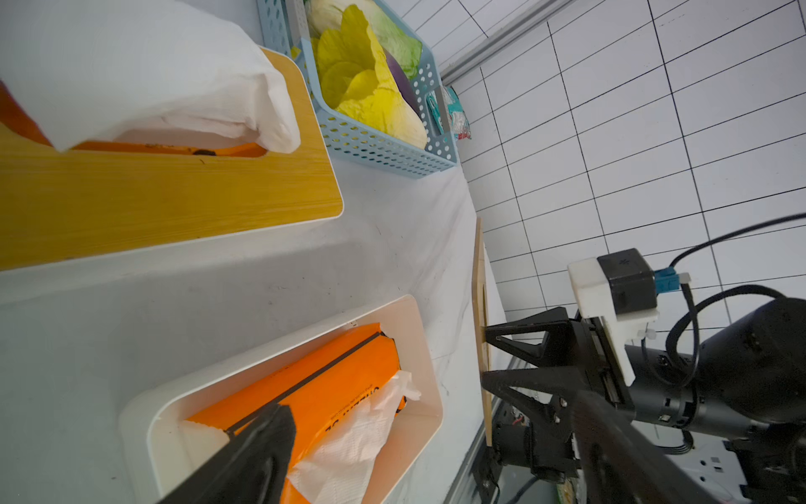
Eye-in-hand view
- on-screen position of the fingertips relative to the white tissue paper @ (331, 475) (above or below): above
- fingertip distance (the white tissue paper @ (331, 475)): 0.137 m
